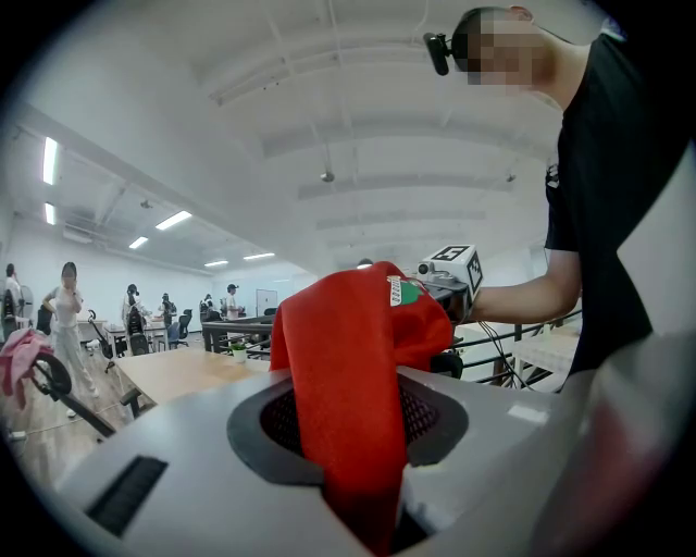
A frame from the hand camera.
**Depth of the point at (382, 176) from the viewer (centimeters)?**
I'd say 324.4 centimeters.

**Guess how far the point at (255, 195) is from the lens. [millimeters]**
2259 millimeters from the camera.

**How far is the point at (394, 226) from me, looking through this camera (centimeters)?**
498.1 centimeters or so.

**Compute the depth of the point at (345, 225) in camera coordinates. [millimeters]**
Its depth is about 4860 millimeters.

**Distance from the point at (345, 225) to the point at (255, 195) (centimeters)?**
Straight line: 297.3 centimeters.

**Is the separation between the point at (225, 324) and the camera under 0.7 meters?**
no

